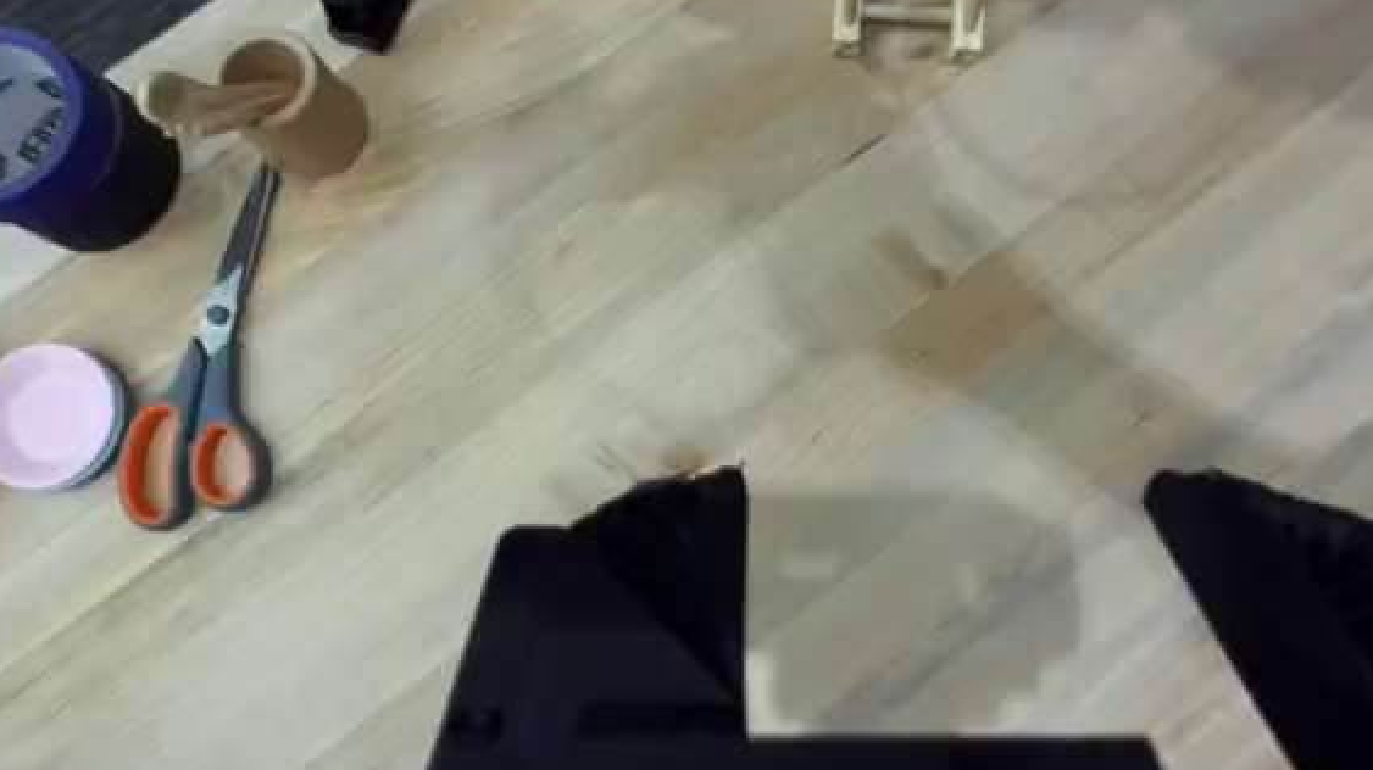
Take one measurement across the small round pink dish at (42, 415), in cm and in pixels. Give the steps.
Real span ≈ 7.9 cm
Edges: (51, 344), (51, 488)
Apparent span = 488 − 344 = 144 px
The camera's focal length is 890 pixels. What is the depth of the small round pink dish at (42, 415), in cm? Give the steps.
Depth = focal length × real span ÷ apparent span = 890 × 7.9 ÷ 144 = 48.8 cm
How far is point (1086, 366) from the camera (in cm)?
47.4
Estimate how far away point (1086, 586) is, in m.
0.456
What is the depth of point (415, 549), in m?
0.474
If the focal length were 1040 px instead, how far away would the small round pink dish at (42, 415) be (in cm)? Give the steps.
Depth = focal length × real span ÷ apparent span = 1040 × 7.9 ÷ 144 = 57.1 cm
